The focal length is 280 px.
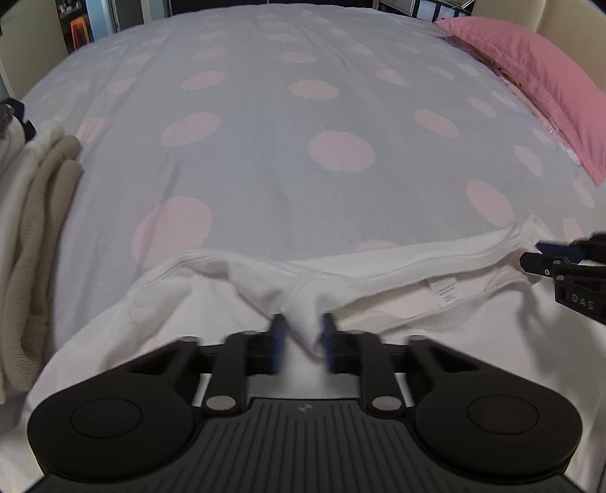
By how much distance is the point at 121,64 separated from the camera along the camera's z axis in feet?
1.44

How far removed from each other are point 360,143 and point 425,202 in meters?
0.10

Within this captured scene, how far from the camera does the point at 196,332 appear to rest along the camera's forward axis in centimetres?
16.4

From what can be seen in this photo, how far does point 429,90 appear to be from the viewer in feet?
1.35

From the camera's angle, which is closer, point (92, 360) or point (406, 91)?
point (92, 360)

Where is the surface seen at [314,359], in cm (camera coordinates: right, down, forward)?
(0.5, 6.5, 17.4)

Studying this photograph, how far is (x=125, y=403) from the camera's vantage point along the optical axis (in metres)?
0.05

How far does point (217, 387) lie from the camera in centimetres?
6.8

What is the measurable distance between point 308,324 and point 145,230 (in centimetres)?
16.5

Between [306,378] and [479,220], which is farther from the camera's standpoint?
[479,220]

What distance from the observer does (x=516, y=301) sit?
21.0 centimetres

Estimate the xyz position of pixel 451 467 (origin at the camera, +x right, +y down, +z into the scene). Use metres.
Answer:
(0.029, 0.042, 0.040)

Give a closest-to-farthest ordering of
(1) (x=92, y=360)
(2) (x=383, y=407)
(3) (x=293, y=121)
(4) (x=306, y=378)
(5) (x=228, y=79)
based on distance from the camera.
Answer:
(2) (x=383, y=407) → (1) (x=92, y=360) → (4) (x=306, y=378) → (3) (x=293, y=121) → (5) (x=228, y=79)

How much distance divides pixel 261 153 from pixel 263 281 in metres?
0.16

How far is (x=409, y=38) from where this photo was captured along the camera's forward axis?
0.62 meters

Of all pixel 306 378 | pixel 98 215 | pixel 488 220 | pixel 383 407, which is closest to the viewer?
pixel 383 407

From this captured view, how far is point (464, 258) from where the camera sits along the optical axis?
0.20m

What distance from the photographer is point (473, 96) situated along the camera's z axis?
0.44 meters

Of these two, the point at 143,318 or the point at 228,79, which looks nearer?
the point at 143,318

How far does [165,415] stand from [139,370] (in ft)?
0.10

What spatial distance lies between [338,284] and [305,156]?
16.3 centimetres

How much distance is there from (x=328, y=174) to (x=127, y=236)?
195 mm

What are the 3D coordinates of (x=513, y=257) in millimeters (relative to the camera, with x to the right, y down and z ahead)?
(185, 0, 208)
